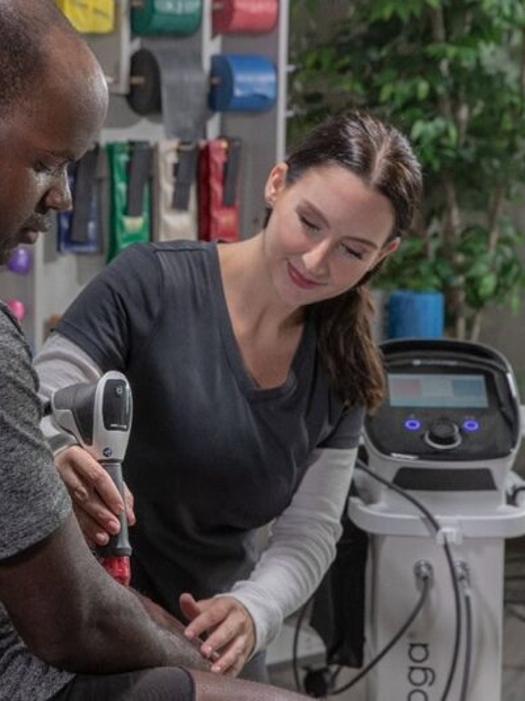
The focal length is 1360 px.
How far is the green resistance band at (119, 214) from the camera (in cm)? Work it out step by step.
Edges: (112, 143), (113, 258)
Real size ≈ 24.7 cm
Size in pixels = √((113 - 112)² + (258 - 143)²) = 115 px
Depth = focal length · real size / size in pixels = 1360 · 24.7 / 115 = 292.1 cm
